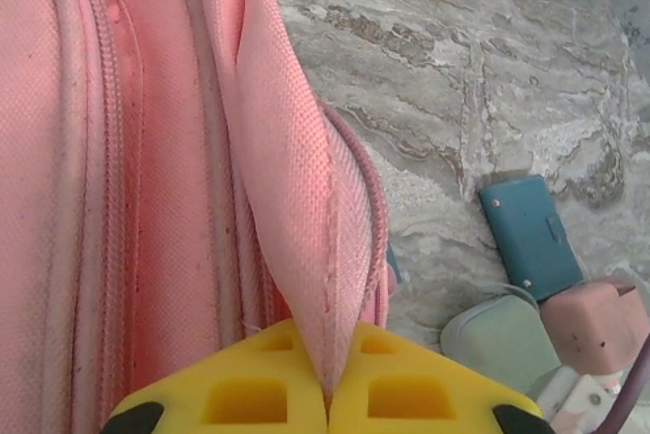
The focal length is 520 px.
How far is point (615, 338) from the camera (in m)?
0.40
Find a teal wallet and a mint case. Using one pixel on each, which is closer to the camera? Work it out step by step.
Teal wallet: pixel (532, 234), depth ≈ 45.6 cm
Mint case: pixel (503, 335), depth ≈ 37.1 cm
Compare the depths: 37.1 < 45.6
Answer: mint case
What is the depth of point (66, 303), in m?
0.10
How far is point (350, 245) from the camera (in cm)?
8.0
